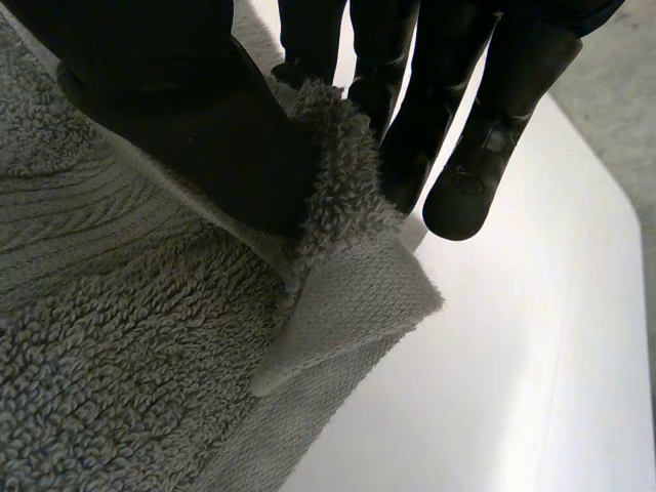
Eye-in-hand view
Question: Give an estimate of the distance between the spot at (619, 83) and the spot at (606, 163). (in cm) Return JSON.
Answer: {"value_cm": 10.9}

Question: Work out how far the spot at (606, 163) is from the camera's viewpoint. (in cm) Return JSON.
Answer: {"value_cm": 56.7}

Question: The spot at (619, 83) — depth? (in cm) Return JSON.
Answer: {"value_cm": 51.1}

